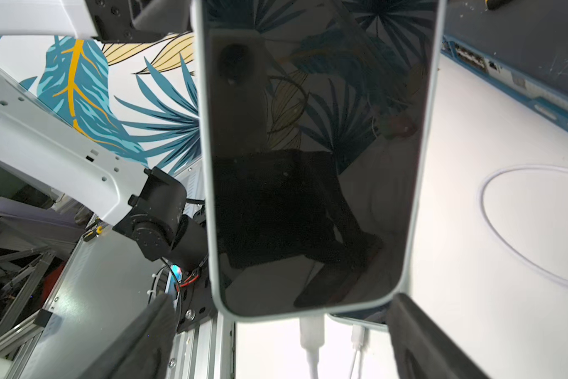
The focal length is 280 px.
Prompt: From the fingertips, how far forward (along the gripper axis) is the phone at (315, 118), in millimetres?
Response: approx. 20 mm

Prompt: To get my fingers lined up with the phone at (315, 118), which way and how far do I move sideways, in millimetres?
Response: right by 10 mm

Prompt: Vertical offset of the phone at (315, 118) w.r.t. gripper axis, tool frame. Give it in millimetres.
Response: up by 57 mm

